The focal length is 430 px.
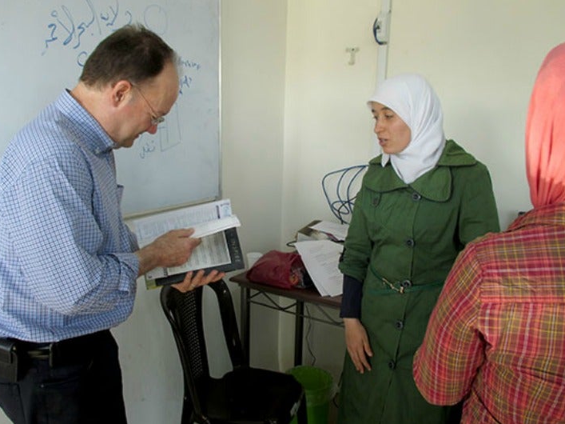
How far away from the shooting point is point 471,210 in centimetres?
120

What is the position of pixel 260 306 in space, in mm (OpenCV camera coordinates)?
(-122, 531, 2444)

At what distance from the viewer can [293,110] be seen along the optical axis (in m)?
2.41

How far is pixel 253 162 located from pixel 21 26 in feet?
4.04

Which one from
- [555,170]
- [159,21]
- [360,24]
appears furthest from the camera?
[360,24]

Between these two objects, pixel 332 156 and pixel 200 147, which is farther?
pixel 332 156

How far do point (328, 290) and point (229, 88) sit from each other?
1.00 metres

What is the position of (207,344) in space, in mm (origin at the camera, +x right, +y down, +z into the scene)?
(-357, 629, 2054)

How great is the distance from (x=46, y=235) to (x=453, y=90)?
5.84 ft

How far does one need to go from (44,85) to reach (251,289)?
1.19 m

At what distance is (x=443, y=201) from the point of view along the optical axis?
3.95 feet

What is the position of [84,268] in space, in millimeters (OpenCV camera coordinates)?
(-393, 111, 854)

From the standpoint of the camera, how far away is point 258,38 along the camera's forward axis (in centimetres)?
211

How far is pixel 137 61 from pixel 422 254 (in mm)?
897

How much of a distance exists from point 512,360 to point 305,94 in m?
1.94

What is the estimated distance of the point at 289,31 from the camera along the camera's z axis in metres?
2.33

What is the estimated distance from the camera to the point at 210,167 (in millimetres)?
1891

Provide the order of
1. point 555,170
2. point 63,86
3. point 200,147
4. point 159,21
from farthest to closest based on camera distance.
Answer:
point 200,147, point 159,21, point 63,86, point 555,170

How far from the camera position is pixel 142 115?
3.26 feet

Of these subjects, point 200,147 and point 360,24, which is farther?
point 360,24

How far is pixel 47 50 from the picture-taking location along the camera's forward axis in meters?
1.21

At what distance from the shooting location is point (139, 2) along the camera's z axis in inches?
57.6

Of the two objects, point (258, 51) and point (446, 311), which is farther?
point (258, 51)
